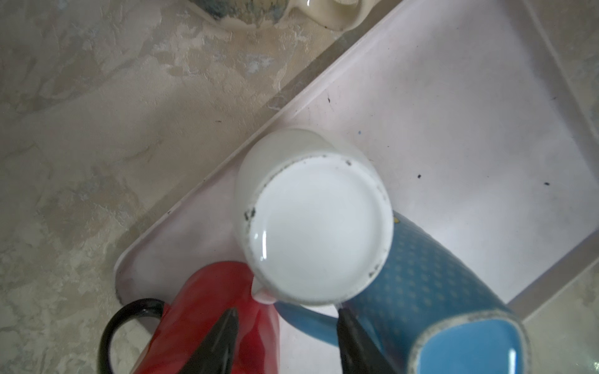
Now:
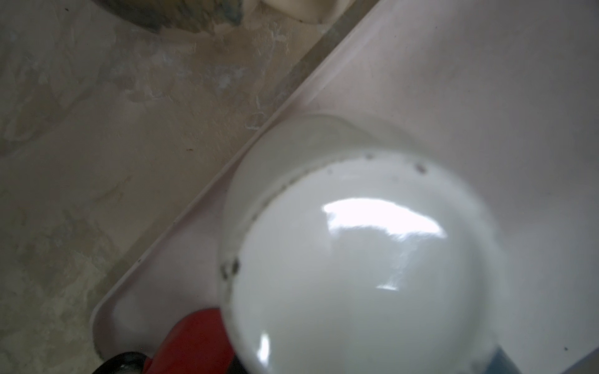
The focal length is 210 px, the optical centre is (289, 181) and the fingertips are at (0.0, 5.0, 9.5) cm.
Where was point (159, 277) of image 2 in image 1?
[180, 231]
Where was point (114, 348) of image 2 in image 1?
[131, 296]
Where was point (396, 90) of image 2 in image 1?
[386, 89]
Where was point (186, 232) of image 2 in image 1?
[210, 191]
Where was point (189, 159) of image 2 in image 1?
[217, 129]
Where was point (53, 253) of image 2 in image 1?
[76, 206]
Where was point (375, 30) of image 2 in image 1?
[374, 42]
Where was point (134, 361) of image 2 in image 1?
[153, 307]
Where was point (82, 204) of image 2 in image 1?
[112, 162]
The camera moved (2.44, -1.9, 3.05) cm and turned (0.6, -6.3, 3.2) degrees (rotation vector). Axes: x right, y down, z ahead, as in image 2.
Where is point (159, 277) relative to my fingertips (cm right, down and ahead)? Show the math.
Same point in image 1: (180, 231)
Lens distortion: small
Corrected for the turn = (180, 231) rotated by (-0.6, 6.3, -3.2) degrees = (210, 236)
Disparity in x = 210 - 159 = 51 px
Pixels from centre = 210 - 289 = -79 px
Depth = (focal length * move right - pixels from centre * move ahead) / disparity = (210 * 2.44 - (-79) * 3.05) / 51 = (512.4 - (-240.95)) / 51 = 753.35 / 51 = 14.8 cm
Right of the camera ≈ -9.2 cm
Down from the camera ≈ 6.4 cm
From the fingertips = (right, down, depth) - fingertips = (-9.2, 6.4, 14.8) - (0.0, 5.0, 9.5) = (-9.2, 1.4, 5.3) cm
Is that point where the fingertips would close? no
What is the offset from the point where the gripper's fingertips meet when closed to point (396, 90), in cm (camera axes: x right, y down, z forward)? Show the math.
Same point in image 1: (386, 89)
Lens distortion: small, but non-square pixels can throw off triangulation
Estimated depth ≈ 11.4 cm
Right of the camera ≈ 5.8 cm
Down from the camera ≈ -4.6 cm
From the fingertips = (right, down, depth) - fingertips = (5.8, -4.6, 11.4) - (0.0, 5.0, 9.5) = (5.8, -9.6, 1.9) cm
Is that point where the fingertips would close? no
